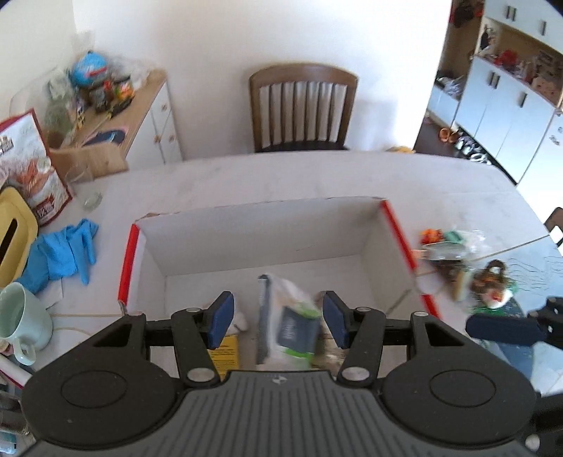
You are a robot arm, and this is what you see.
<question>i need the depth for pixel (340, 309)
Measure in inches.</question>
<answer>~4.1 in</answer>
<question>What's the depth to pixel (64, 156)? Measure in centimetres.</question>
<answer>~41.1 cm</answer>
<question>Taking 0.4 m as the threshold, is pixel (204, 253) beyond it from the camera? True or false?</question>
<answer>False</answer>
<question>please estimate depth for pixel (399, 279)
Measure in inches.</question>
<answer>~10.1 in</answer>
